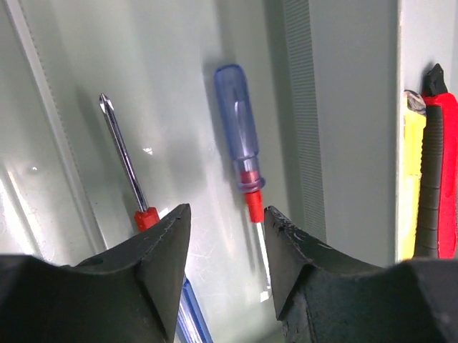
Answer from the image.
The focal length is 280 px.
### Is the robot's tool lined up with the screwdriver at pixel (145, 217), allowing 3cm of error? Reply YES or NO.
NO

